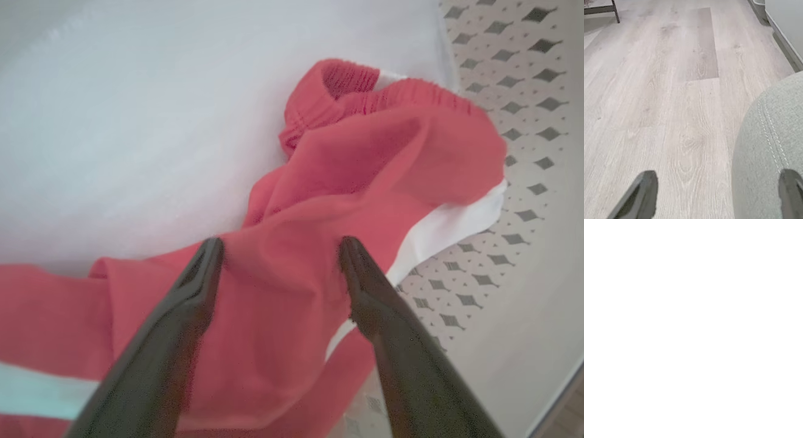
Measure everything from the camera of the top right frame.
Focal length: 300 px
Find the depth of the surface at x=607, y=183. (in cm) About 78.1 cm.
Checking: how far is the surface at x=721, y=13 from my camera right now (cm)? About 200.0 cm.
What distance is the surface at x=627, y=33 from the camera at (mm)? About 1935 mm.
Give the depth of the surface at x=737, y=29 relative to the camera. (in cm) About 167.9 cm.
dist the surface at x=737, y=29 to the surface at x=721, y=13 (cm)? About 37.3 cm.
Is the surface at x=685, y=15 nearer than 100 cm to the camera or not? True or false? False.
